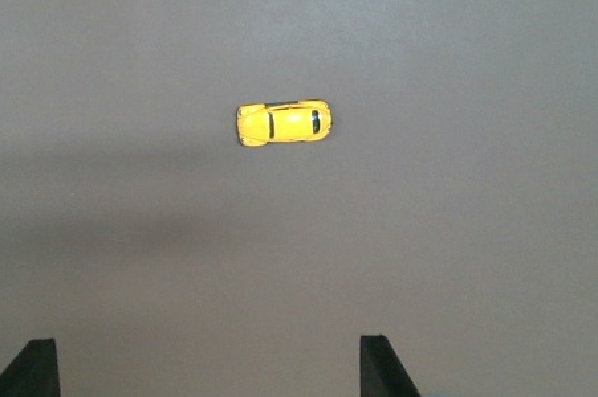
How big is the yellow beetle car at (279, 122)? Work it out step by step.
Real size ≈ 10.7 cm
Edges: (237, 126), (332, 119)
Apparent size = √((332 - 237)² + (126 - 119)²) = 95 px
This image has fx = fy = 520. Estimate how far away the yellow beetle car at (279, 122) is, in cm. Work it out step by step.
Depth = focal length × real size / apparent size = 520 × 10.7 / 95 = 58.6 cm
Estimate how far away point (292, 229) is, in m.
0.62
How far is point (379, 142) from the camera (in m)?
0.60
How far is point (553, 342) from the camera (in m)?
0.64
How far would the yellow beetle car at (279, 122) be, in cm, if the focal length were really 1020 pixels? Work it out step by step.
Depth = focal length × real size / apparent size = 1020 × 10.7 / 95 = 114.9 cm
